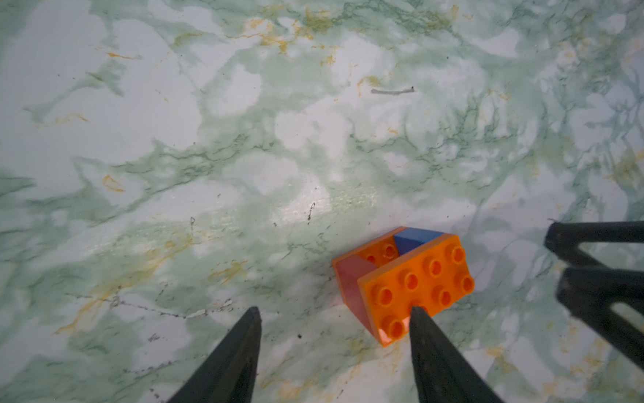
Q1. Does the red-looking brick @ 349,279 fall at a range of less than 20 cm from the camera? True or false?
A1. true

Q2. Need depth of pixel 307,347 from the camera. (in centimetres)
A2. Estimated at 17.6 cm.

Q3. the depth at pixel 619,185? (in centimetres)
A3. Roughly 28.1 cm from the viewpoint.

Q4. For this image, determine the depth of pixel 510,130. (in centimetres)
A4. 23.3 cm.

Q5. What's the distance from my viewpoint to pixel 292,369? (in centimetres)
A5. 17.3 cm from the camera.

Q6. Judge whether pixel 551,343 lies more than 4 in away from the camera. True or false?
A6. true

